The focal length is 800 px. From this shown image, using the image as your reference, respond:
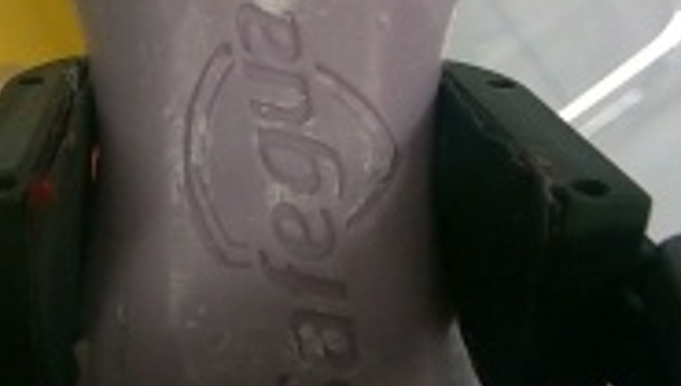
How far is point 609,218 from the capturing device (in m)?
0.07

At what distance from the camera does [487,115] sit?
0.279ft

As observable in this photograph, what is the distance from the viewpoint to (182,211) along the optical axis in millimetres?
72

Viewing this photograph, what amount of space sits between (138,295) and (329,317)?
1.8 centimetres

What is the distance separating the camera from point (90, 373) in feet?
0.25

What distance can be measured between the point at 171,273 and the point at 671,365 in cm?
4.1

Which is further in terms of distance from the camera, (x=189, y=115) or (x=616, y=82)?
(x=616, y=82)

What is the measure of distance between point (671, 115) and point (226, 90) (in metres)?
0.14

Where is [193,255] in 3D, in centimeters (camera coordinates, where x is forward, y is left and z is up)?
(7.3, 1.4, -0.6)

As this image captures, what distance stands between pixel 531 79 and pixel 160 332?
126 mm

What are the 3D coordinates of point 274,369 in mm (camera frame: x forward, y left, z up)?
(74, 6, -16)

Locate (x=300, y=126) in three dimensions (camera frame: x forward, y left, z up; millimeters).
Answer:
(74, 4, 6)

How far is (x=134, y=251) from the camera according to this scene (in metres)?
0.07

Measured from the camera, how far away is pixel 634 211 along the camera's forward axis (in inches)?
2.90

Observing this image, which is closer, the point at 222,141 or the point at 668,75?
the point at 222,141

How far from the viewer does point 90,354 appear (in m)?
0.08

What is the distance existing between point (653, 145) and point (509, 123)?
0.11 metres

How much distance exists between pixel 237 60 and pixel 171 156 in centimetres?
1.1

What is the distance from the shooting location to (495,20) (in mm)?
176

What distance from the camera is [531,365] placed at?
3.09 inches
